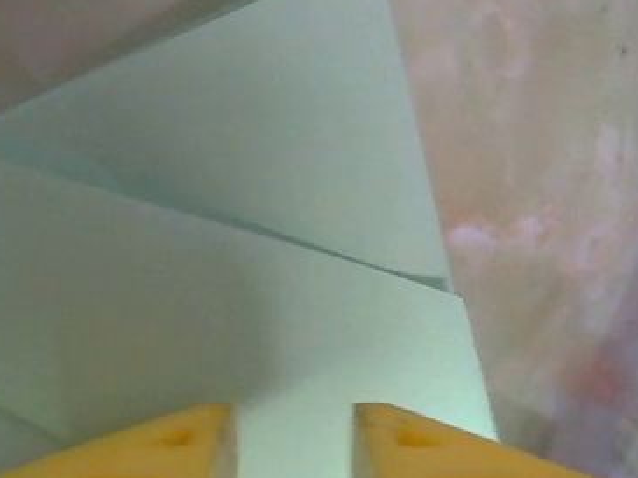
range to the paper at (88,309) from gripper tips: 31 mm
